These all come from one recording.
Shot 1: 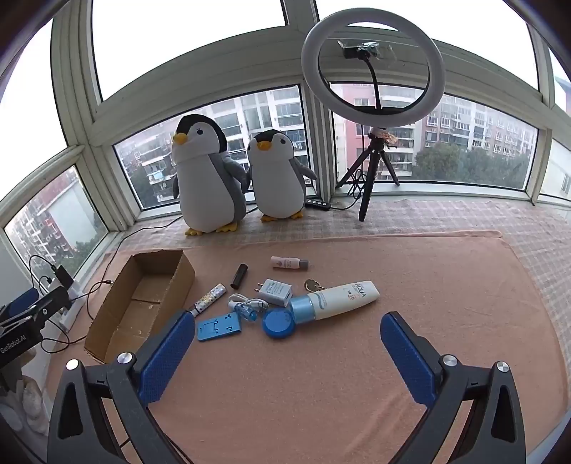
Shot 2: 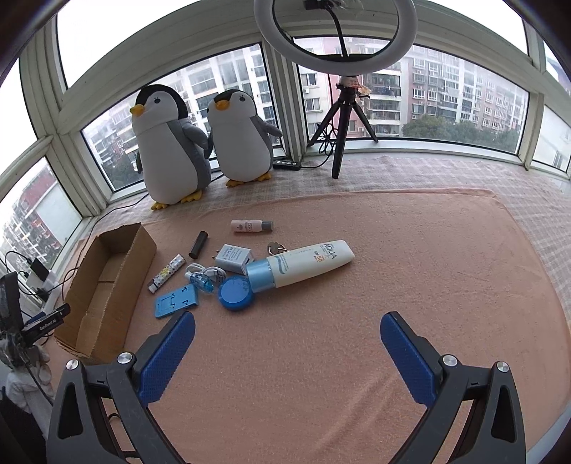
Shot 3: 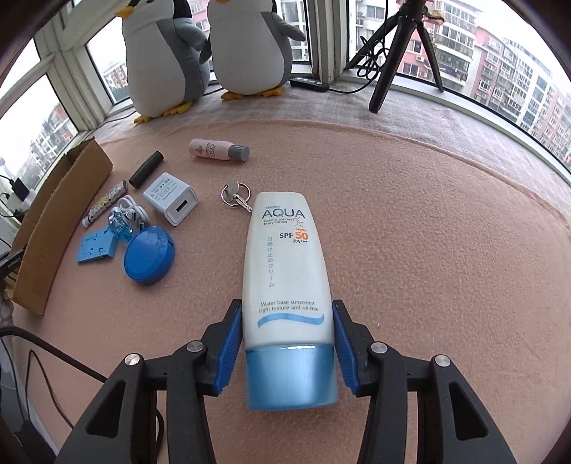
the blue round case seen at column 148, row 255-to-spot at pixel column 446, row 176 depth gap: 0.026 m
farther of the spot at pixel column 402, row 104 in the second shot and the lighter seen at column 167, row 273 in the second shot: the spot at pixel column 402, row 104 in the second shot
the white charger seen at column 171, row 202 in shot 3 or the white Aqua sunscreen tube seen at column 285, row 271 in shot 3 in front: the white Aqua sunscreen tube
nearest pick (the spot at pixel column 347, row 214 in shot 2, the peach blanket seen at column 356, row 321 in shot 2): the peach blanket seen at column 356, row 321 in shot 2
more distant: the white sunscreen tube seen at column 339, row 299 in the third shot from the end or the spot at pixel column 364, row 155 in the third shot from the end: the spot at pixel column 364, row 155 in the third shot from the end
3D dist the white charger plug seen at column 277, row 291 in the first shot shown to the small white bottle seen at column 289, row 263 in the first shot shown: 0.070 m
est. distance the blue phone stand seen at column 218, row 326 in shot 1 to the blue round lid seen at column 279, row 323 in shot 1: 0.103 m
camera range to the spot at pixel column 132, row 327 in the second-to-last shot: 0.274 m
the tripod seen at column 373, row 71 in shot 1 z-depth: 0.302 m
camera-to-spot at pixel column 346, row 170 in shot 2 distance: 0.461 m
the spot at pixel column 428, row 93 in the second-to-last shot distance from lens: 0.396 m
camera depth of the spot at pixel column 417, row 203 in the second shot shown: 0.354 m
